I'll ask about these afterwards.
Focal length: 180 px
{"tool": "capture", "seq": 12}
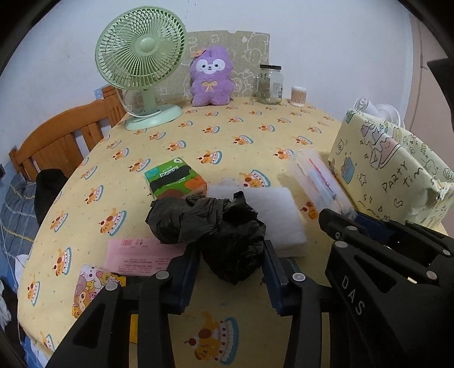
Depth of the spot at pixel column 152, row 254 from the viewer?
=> 134 millimetres
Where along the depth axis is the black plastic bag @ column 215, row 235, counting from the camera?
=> 106 millimetres
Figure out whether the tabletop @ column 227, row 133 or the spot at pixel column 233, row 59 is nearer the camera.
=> the tabletop @ column 227, row 133
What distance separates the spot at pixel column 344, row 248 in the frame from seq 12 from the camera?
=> 71 millimetres
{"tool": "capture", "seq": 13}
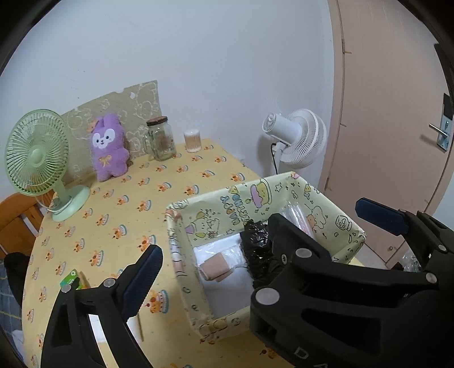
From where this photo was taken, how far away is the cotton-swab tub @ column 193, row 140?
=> 561 millimetres
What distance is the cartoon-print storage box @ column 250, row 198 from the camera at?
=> 244 millimetres
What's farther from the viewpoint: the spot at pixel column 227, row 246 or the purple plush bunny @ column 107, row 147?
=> the purple plush bunny @ column 107, row 147
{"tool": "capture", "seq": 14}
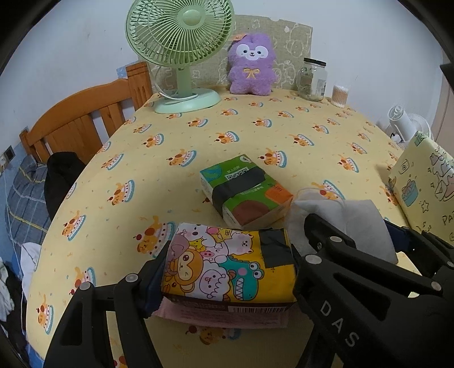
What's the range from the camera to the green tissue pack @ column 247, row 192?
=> 141 millimetres
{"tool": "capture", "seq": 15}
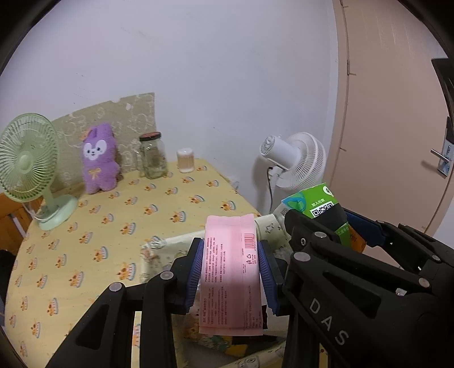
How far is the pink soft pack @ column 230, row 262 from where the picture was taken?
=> 111 millimetres
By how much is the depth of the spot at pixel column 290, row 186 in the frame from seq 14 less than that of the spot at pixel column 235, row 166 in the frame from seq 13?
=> 303 millimetres
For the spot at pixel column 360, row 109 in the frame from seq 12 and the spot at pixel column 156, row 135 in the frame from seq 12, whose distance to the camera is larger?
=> the spot at pixel column 360, row 109 in the frame from seq 12
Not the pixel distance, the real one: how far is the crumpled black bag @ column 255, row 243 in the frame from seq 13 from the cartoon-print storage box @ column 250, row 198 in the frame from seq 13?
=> 65 millimetres
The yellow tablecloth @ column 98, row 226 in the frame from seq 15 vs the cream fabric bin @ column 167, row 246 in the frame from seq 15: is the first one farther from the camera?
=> yes
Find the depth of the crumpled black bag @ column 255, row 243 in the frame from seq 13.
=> 214 millimetres
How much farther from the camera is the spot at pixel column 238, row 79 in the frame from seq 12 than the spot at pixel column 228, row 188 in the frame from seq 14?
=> 392 millimetres
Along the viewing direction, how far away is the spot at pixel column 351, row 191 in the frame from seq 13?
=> 1016 millimetres
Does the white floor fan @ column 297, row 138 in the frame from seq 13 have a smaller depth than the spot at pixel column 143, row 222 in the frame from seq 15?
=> no
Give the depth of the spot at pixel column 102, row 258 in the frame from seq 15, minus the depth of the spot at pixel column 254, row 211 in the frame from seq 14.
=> 127 millimetres
